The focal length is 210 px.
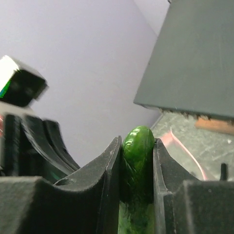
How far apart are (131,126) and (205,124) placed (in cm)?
30.6

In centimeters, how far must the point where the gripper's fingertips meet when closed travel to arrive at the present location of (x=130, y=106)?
68.7

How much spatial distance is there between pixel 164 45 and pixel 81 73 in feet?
1.154

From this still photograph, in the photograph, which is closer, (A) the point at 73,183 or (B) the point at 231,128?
(A) the point at 73,183

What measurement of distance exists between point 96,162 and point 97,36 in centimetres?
71.2

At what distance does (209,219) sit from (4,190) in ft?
0.104

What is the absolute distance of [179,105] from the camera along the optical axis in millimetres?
368

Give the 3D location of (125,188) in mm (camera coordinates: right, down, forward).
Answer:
(5, 41, 121)

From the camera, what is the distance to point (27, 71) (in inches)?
8.96

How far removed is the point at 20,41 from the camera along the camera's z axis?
2.127ft

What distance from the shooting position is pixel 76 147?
29.80 inches

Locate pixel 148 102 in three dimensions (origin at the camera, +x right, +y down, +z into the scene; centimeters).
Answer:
(6.8, -3.0, 44.3)

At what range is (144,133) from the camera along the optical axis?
0.125 meters

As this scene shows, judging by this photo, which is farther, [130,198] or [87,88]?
[87,88]

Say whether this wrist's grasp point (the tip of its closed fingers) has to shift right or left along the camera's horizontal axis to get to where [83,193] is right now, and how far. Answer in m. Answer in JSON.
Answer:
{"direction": "left", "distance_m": 0.024}

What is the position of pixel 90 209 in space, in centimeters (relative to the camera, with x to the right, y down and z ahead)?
(-0.8, 2.7, 6.4)

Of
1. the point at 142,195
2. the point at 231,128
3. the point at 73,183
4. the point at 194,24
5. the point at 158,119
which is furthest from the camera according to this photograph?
the point at 158,119

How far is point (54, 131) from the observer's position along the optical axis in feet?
0.789

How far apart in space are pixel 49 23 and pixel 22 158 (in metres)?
0.581

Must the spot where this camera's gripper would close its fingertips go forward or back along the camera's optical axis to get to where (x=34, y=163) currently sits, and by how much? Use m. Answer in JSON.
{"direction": "forward", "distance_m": 0.061}

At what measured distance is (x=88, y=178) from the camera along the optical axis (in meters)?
0.080

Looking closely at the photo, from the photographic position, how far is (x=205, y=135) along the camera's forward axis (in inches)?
23.72

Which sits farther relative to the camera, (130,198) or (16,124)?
(16,124)

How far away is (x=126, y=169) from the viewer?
0.121m

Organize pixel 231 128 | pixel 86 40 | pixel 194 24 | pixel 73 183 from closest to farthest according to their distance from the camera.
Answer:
pixel 73 183
pixel 194 24
pixel 231 128
pixel 86 40

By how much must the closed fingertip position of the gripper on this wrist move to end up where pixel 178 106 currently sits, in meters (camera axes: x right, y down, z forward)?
(0.095, -0.037, 0.221)

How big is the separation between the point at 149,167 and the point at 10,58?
18.3 centimetres
